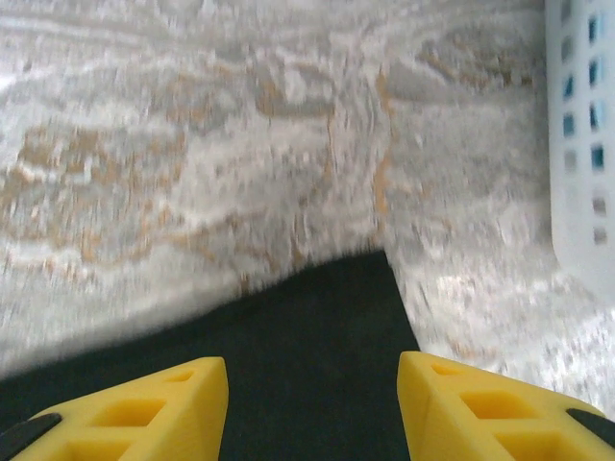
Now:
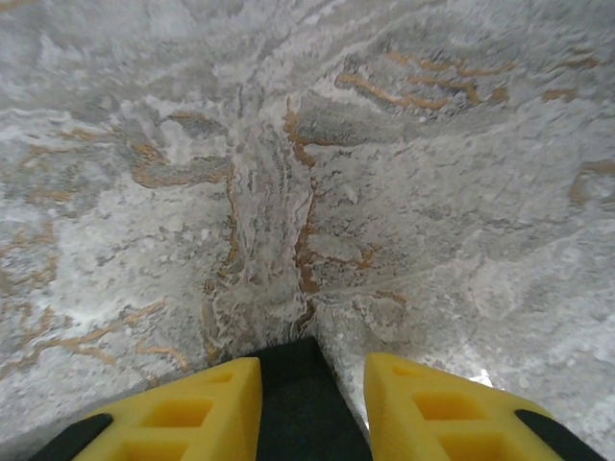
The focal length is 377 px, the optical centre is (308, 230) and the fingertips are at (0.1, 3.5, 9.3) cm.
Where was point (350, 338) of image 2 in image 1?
[407, 254]
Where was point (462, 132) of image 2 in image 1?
[499, 104]
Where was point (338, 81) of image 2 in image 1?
[417, 57]
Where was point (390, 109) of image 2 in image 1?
[451, 82]
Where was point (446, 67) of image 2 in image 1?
[491, 57]
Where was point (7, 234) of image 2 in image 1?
[145, 141]
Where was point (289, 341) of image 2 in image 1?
[360, 253]
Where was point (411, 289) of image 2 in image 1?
[456, 218]
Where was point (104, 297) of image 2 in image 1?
[215, 202]
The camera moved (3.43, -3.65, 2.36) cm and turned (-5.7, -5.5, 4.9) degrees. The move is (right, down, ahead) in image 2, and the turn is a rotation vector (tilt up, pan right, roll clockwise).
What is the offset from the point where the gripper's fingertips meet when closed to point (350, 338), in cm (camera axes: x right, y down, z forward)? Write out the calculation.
Match in image 1: (407, 254)
Lens distortion: small
Corrected for the turn = (407, 254) rotated by (5.7, 5.5, -4.9) degrees = (447, 206)
Disparity in y = 206 - 338 = -132 px
Pixels from centre = 206 - 230 = -24 px
Depth = (focal length · move down - pixels from centre · move ahead) / disparity = (377 · (-3.65) - (-24) · 2.36) / (-132) = (-1376.05 - (-56.64)) / (-132) = -1319.41 / (-132) = 10.0 cm
Right of the camera = (x - centre x) · depth / focal length = (350 - 308) · 10.0 / 377 = 1.1 cm
Down from the camera = (y - centre y) · depth / focal length = (338 - 230) · 10.0 / 377 = 2.9 cm
From the fingertips = (right, down, depth) - fingertips = (1.1, 2.9, 10.0) - (0.1, 3.5, 9.3) = (1.0, -0.6, 0.7) cm
If I closed now, would that point be between the fingertips? maybe
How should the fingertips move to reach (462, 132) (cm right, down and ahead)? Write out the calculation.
Match in image 1: (499, 104)
Lens distortion: small
Corrected for the turn = (499, 104) rotated by (5.7, 5.5, -4.9) degrees = (542, 33)
Disparity in y = 33 - 132 = -99 px
Pixels from centre = 33 - 230 = -197 px
Depth = (focal length · move down - pixels from centre · move ahead) / disparity = (377 · (-3.65) - (-197) · 2.36) / (-99) = (-1376.05 - (-464.92)) / (-99) = -911.13 / (-99) = 9.2 cm
Right of the camera = (x - centre x) · depth / focal length = (462 - 308) · 9.2 / 377 = 3.8 cm
Down from the camera = (y - centre y) · depth / focal length = (132 - 230) · 9.2 / 377 = -2.4 cm
From the fingertips = (right, down, depth) - fingertips = (3.8, -2.4, 9.2) - (0.1, 3.5, 9.3) = (3.7, -5.9, -0.1) cm
If I closed now, would that point be between the fingertips? no
